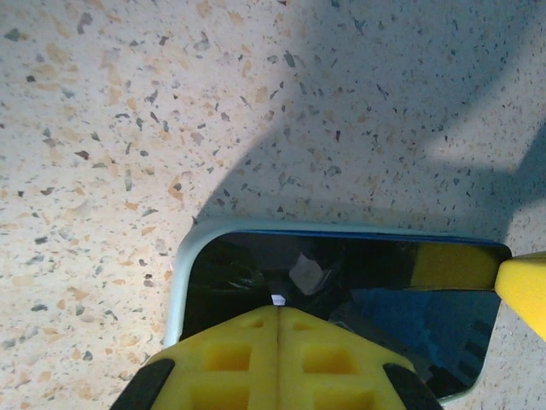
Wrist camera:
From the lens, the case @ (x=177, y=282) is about 9 cm away.
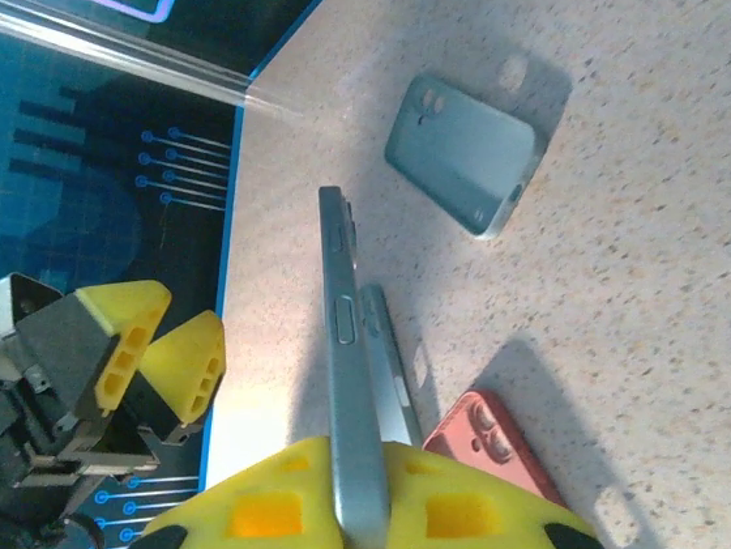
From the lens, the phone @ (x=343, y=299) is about 11 cm away.
